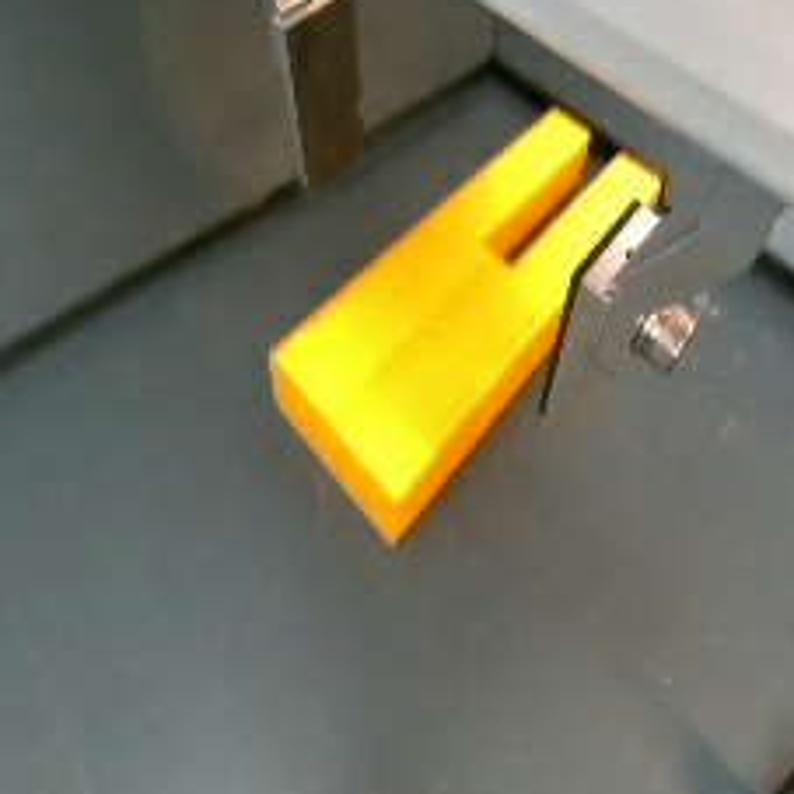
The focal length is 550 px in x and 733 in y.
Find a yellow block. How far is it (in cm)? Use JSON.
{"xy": [403, 372], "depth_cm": 15.8}
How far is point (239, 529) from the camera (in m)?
0.15
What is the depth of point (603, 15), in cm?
6.6
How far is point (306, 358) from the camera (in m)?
0.16
